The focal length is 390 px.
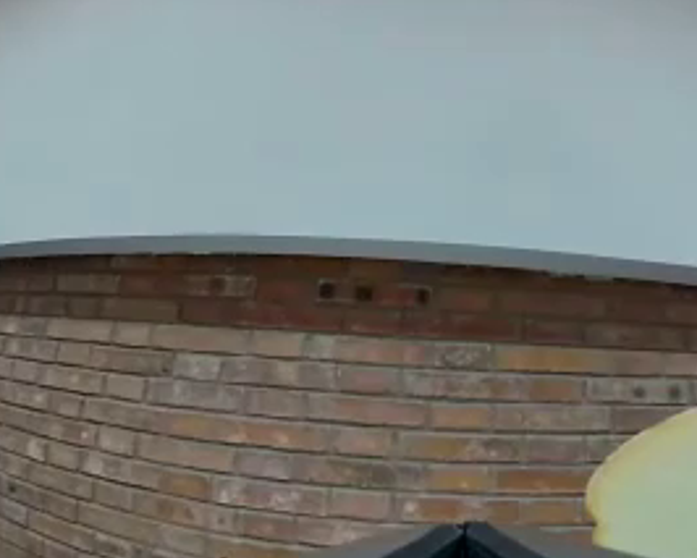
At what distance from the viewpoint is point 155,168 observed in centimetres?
81.5

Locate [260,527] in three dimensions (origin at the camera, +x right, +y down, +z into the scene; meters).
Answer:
(-0.188, 0.456, 0.674)

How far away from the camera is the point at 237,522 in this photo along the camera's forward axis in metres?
0.687

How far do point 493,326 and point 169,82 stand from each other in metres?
0.894

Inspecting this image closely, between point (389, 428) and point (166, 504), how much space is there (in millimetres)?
488

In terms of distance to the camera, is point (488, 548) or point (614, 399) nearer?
point (488, 548)

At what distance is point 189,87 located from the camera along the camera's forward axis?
870 mm

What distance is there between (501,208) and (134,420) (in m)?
0.841

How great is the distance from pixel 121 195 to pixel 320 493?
0.708m

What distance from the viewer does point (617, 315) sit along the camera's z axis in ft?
2.166

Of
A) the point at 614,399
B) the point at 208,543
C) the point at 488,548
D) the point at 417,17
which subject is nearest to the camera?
the point at 488,548

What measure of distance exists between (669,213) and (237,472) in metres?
0.953

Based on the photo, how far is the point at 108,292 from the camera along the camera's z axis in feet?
3.043

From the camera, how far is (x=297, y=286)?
32.33 inches

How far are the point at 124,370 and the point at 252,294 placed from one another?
0.339 metres

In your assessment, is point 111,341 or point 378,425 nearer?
point 378,425

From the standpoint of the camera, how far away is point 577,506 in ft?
1.820

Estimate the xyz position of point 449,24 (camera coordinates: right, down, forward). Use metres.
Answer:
(0.186, -0.557, 0.786)

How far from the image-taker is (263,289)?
83.7 centimetres

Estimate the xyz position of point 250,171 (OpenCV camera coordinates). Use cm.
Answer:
(-18.4, -19.8, 75.8)

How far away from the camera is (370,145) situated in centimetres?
72.2

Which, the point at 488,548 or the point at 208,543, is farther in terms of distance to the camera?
the point at 208,543

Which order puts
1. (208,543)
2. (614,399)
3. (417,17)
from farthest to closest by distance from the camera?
(417,17) > (208,543) > (614,399)
